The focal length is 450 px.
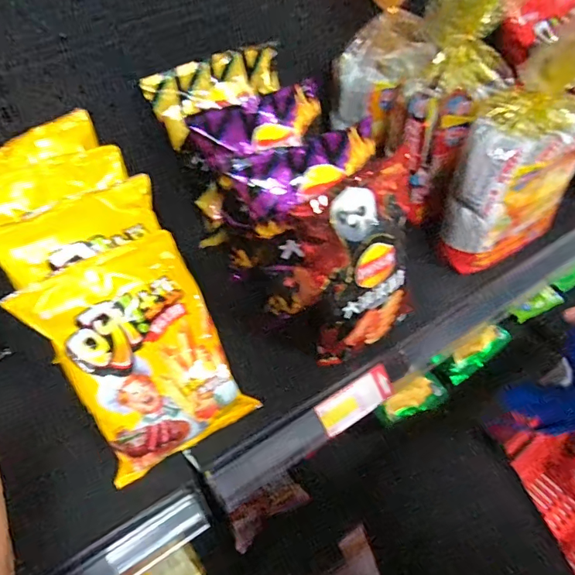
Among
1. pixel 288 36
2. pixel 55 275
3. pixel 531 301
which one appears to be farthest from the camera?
pixel 531 301

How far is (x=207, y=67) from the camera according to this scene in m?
0.526

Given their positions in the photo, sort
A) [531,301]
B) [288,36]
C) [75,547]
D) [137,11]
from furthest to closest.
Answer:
[531,301], [75,547], [288,36], [137,11]

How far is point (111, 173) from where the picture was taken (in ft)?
1.575

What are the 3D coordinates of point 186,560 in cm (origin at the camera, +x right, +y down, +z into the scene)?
(-14.0, 38.1, 60.2)

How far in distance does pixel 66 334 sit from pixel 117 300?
53 millimetres

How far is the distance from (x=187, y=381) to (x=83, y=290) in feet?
0.415

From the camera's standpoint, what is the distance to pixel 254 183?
1.379 feet

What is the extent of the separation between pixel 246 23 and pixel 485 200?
1.082 feet

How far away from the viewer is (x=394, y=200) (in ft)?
1.444

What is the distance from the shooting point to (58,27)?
0.443 meters

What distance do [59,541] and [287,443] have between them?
348 mm

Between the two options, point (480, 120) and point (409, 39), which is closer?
point (480, 120)

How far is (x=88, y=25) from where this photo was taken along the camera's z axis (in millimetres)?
454

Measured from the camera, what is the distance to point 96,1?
0.444 m

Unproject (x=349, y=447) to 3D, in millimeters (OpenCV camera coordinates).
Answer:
(99, 258, 706)

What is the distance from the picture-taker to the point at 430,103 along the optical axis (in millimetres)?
533

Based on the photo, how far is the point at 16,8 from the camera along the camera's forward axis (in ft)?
1.377

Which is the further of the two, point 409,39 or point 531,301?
point 531,301

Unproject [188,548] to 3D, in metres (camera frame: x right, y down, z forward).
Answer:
(-0.141, 0.371, 0.616)

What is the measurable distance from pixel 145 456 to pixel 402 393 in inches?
18.90

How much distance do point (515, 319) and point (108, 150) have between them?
756 millimetres

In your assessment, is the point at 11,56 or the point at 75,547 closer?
the point at 11,56
